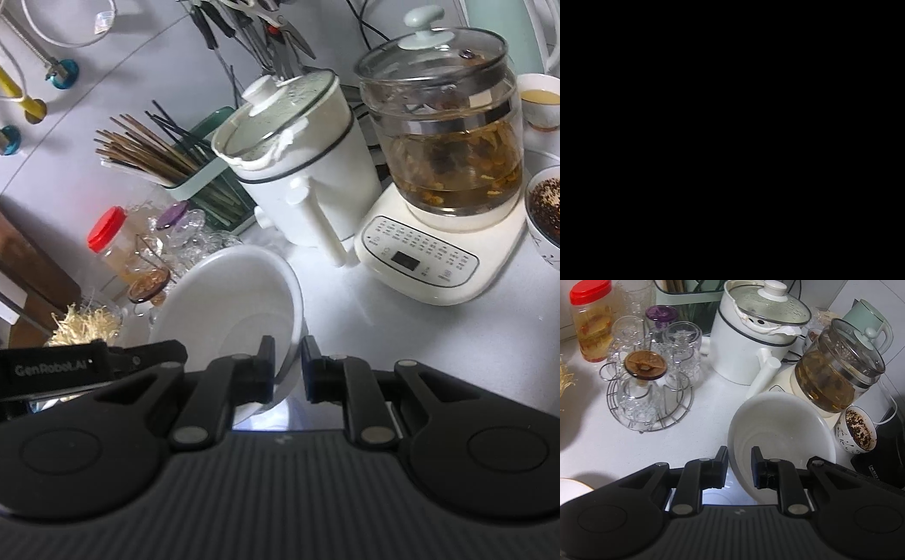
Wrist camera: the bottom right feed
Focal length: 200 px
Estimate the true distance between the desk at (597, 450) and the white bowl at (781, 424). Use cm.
29.5
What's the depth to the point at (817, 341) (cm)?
33.9
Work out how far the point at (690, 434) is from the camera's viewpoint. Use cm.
34.4
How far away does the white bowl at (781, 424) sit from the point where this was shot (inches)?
8.3
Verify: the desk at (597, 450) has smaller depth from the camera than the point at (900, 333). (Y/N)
Y.
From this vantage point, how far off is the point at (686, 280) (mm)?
331
